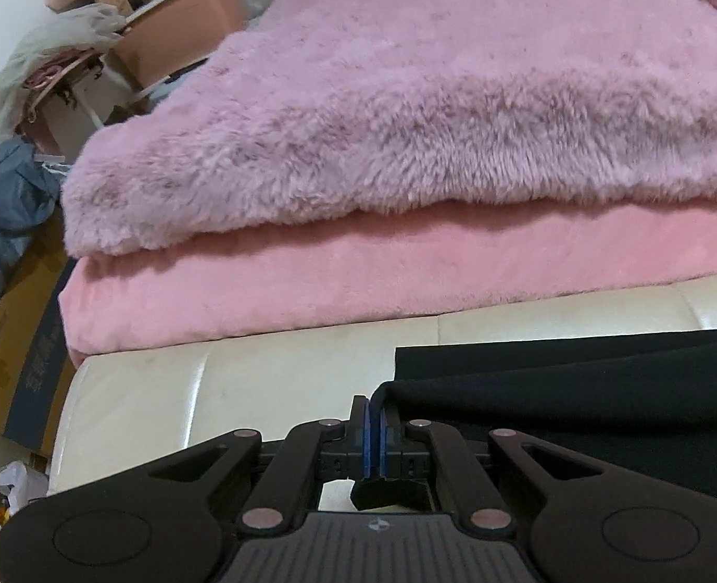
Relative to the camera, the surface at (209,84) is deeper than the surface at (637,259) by 25.8cm.
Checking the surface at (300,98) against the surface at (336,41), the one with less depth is the surface at (300,98).
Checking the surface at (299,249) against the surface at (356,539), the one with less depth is the surface at (356,539).
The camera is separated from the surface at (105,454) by 28.4cm.
